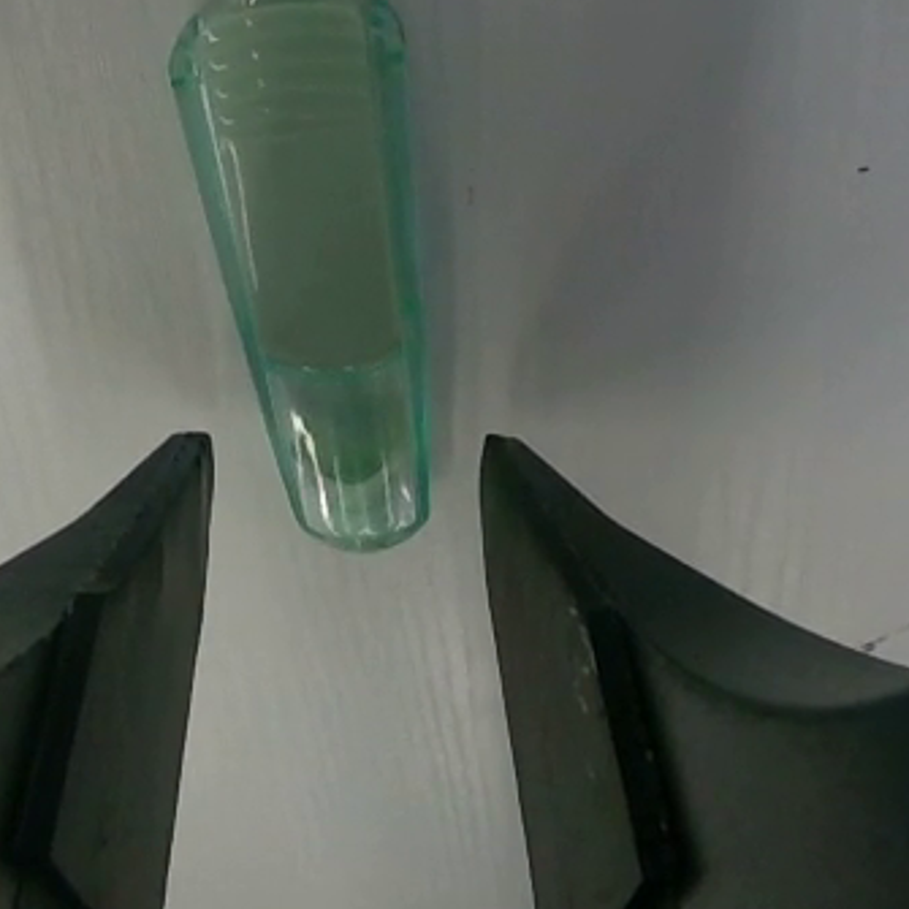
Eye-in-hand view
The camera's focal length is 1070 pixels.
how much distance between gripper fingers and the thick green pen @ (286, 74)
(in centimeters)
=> Approximately 5.6 centimetres.
